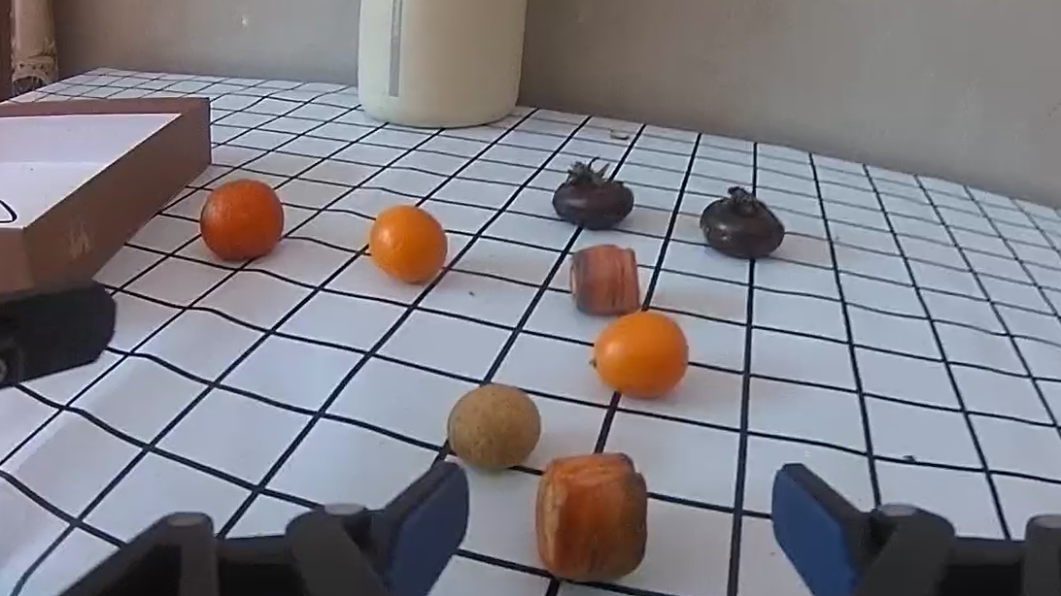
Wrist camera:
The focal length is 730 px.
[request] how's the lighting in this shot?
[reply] bright enough, fairly soft daylight look
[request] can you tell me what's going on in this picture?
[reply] a gripper is reaching over a table where small orange, tan and dark round items and a couple of chunky reddish-orange pieces are spread out, with a box off to the left.
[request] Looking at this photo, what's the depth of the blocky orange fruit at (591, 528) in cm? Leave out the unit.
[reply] 16.8
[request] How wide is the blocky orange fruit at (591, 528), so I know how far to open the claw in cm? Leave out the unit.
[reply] 2.8
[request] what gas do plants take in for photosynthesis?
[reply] carbon dioxide
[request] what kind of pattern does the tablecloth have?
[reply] it's white with a grid of black lines.
